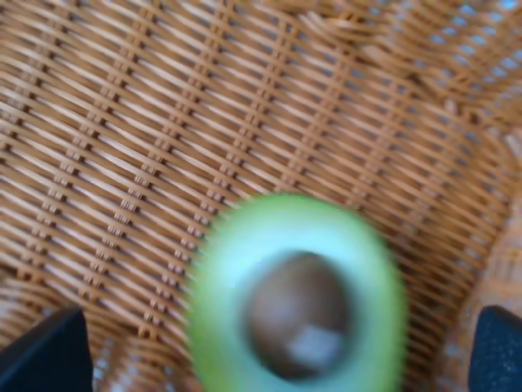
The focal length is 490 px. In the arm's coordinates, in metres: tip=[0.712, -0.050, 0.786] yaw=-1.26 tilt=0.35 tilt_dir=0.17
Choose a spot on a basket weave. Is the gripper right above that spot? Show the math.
Basket weave: pixel (163, 122)
Going straight down, the gripper lands at: (266, 287)
Gap right in the picture: about -0.039 m
Gap up in the picture: about 0.059 m
Picture right, in the arm's axes = (cos(yaw), sin(yaw)) = (cos(-1.26), sin(-1.26)) = (0.306, -0.952)
Picture up, in the arm's axes = (-sin(yaw), cos(yaw)) = (0.952, 0.306)
Move = gap right * picture right + gap up * picture up = -0.039 * (0.306, -0.952) + 0.059 * (0.952, 0.306) = (0.044, 0.055) m
Goal = tip + move = (0.712, -0.050) + (0.044, 0.055) = (0.756, 0.005) m
Length of the move = sqrt(0.044^2 + 0.055^2) = 0.070 m
Lined up (within 0.02 m)? 0.070 >= 0.02, so no
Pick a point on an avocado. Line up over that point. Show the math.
Avocado: pixel (298, 298)
Going straight down, the gripper lands at: (266, 287)
Gap right in the picture: about 0.010 m
Gap up in the picture: about -0.003 m
Picture right, in the arm's axes = (cos(yaw), sin(yaw)) = (cos(-1.26), sin(-1.26)) = (0.306, -0.952)
Picture up, in the arm's axes = (-sin(yaw), cos(yaw)) = (0.952, 0.306)
Move = gap right * picture right + gap up * picture up = 0.010 * (0.306, -0.952) + (-0.003) * (0.952, 0.306) = (0.000, -0.010) m
Goal = tip + move = (0.712, -0.050) + (0.000, -0.010) = (0.712, -0.060) m
Length of the move = sqrt(0.000^2 + (-0.010)^2) = 0.010 m
Already lined up (within 0.02 m)? 0.010 < 0.02, so yes
